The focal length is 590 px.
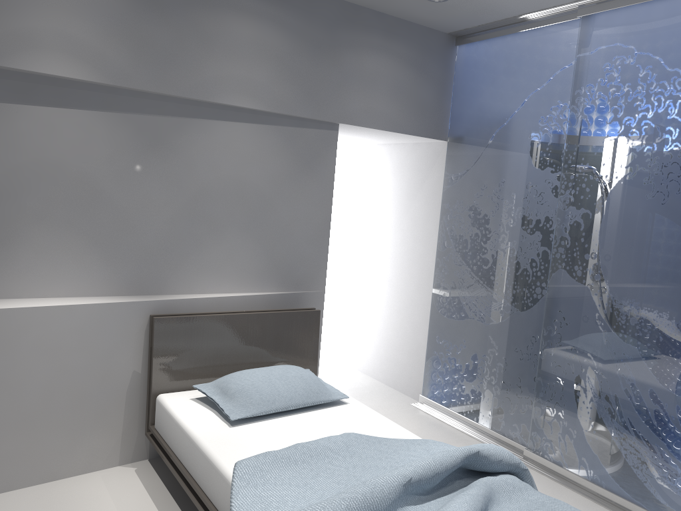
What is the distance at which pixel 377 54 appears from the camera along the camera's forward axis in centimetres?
388

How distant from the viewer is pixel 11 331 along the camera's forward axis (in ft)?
9.02

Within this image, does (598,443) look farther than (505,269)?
No

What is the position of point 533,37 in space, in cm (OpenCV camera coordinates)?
(121, -137, 370)

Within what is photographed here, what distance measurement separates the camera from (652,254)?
3031mm

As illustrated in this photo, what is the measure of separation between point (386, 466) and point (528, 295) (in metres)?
1.72

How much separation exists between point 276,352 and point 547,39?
99.2 inches

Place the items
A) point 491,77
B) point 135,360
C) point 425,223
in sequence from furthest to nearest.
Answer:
point 425,223 > point 491,77 > point 135,360

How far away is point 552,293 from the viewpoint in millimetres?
3525

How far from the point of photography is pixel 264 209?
361 centimetres

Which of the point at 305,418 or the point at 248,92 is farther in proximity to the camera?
the point at 248,92

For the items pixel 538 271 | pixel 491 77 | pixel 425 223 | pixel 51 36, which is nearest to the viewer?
pixel 51 36

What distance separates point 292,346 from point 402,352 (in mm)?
1430

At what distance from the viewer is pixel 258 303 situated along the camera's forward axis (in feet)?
11.8

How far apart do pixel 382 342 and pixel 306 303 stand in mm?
1335

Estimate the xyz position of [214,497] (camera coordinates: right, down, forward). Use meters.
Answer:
(-0.52, 0.99, 2.42)

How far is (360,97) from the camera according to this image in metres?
3.85

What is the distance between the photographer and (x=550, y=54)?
3591mm

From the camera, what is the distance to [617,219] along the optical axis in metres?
3.19

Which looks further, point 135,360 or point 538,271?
point 538,271

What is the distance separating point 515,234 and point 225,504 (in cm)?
243

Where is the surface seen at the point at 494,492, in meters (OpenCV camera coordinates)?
(0.58, 0.89, 2.20)

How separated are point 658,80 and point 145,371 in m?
3.09
